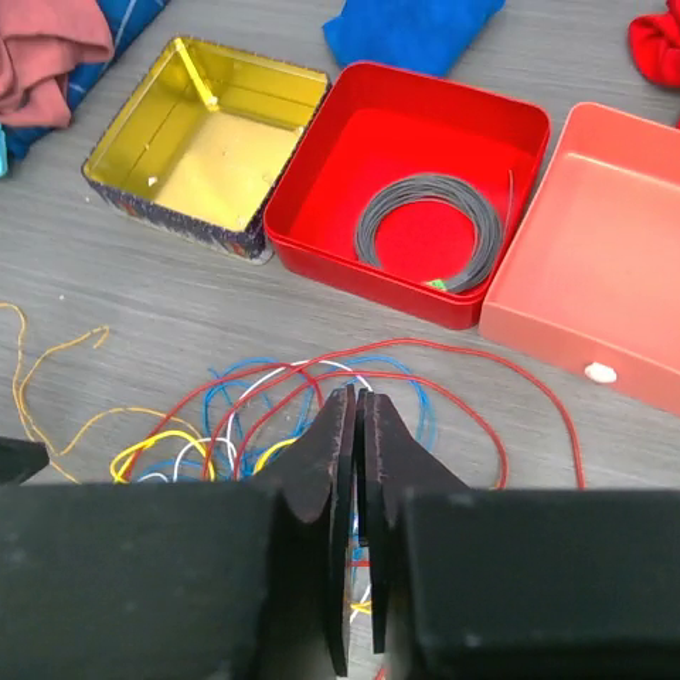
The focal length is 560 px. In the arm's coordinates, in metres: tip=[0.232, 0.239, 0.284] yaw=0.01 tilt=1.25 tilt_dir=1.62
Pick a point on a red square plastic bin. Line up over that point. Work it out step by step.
Red square plastic bin: pixel (645, 275)
Spot straight below the gripper: (409, 499)
Gap right in the image ≈ 0.192 m
Gap up in the image ≈ 0.173 m
Image right, in the arm's axes = (cos(yaw), sin(yaw)) = (cos(0.01), sin(0.01)) = (1.000, 0.010)
Image up, in the arm's axes = (-sin(yaw), cos(yaw)) = (-0.010, 1.000)
Move = gap right · image right + gap up · image up = 0.192 · (1.000, 0.010) + 0.173 · (-0.010, 1.000) = (0.190, 0.175) m
Goal = tip + move = (0.232, 0.239) + (0.190, 0.175) = (0.422, 0.414) m
Distance to move = √(0.190² + 0.175²) = 0.258 m
Lined up before the move (within 0.02 m)? 0.258 ≥ 0.02, so no
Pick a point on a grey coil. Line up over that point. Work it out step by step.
Grey coil: pixel (446, 190)
Spot straight below the gripper: (409, 499)
Gap right in the image ≈ 0.037 m
Gap up in the image ≈ 0.256 m
Image right, in the arm's axes = (cos(yaw), sin(yaw)) = (cos(0.01), sin(0.01)) = (1.000, 0.010)
Image up, in the arm's axes = (-sin(yaw), cos(yaw)) = (-0.010, 1.000)
Move = gap right · image right + gap up · image up = 0.037 · (1.000, 0.010) + 0.256 · (-0.010, 1.000) = (0.034, 0.256) m
Goal = tip + move = (0.232, 0.239) + (0.034, 0.256) = (0.266, 0.495) m
Distance to move = √(0.034² + 0.256²) = 0.258 m
Lined up before the move (within 0.02 m)? 0.258 ≥ 0.02, so no
